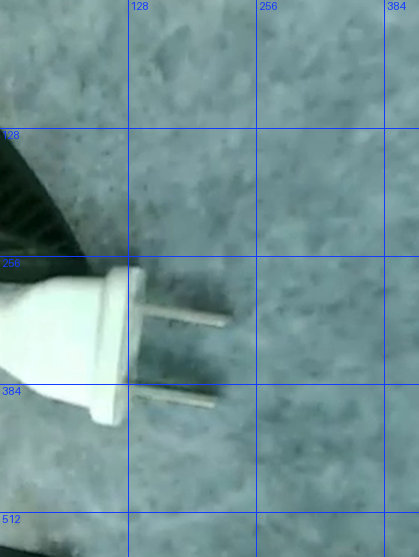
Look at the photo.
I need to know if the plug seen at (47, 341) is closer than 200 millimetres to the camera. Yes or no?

Yes

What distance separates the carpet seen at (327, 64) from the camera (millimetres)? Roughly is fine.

The carpet seen at (327, 64) sits about 95 millimetres away.

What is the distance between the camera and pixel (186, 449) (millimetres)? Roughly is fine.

100 millimetres from the camera.

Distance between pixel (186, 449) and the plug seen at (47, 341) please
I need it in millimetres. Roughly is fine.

Just about 26 millimetres.

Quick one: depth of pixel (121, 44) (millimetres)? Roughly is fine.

The camera is 108 millimetres from pixel (121, 44).

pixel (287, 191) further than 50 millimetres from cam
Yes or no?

Yes

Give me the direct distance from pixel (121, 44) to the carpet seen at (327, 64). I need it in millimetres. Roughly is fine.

Approximately 33 millimetres.

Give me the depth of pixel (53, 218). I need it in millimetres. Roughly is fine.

Roughly 107 millimetres from the viewpoint.

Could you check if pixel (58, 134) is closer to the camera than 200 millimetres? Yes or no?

Yes

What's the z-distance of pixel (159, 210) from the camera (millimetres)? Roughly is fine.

Maybe 104 millimetres.

